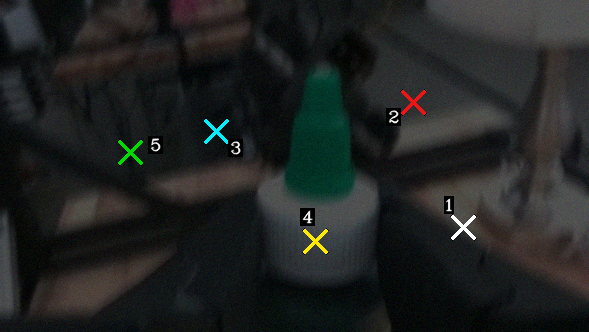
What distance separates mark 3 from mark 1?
approx. 1.88 m

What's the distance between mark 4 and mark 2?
approx. 2.82 m

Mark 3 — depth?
approx. 2.38 m

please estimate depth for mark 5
approx. 1.79 m

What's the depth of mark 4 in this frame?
approx. 0.10 m

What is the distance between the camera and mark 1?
approx. 0.62 m

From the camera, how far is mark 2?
approx. 2.80 m

